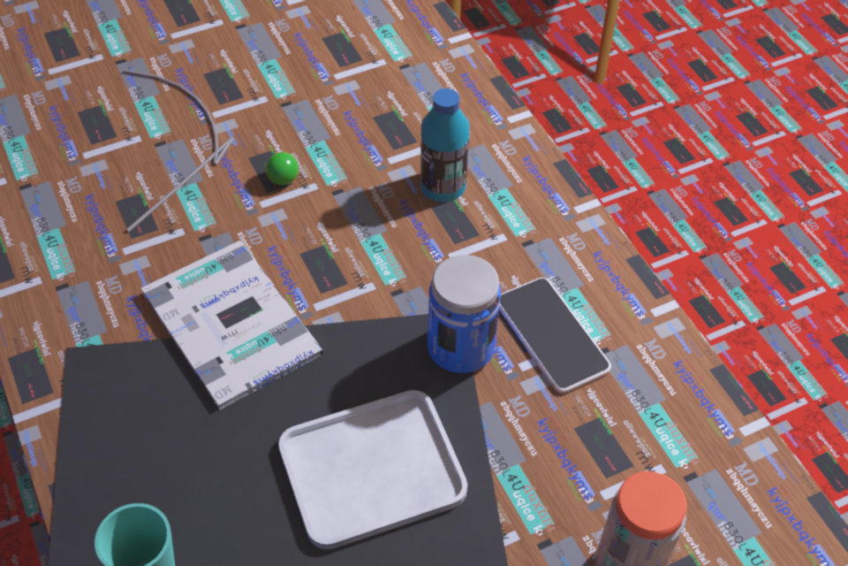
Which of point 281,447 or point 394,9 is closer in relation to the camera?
point 281,447

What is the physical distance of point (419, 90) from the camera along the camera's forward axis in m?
1.499

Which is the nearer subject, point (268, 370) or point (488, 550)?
point (488, 550)

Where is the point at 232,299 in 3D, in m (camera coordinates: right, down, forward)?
(-0.214, 0.018, 1.271)

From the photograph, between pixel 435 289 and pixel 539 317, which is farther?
pixel 539 317

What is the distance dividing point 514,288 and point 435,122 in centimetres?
20.9

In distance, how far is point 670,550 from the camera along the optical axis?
100.5 centimetres

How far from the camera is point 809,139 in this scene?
2.759 m

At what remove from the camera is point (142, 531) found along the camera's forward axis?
1.053 m

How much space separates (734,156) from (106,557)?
206.3cm

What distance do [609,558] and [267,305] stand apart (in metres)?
0.471

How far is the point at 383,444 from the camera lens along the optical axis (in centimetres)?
116.8

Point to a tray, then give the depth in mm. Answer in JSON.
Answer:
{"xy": [371, 469], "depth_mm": 1151}

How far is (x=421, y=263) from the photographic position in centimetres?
132.1

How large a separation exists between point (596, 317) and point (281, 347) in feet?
1.156

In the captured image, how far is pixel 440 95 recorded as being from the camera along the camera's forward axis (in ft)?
4.210

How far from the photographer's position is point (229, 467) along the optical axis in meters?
1.154

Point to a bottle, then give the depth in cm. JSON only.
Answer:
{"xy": [444, 148], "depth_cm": 130.6}

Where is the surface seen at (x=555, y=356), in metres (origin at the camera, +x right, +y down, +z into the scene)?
(0.142, 0.080, 1.233)
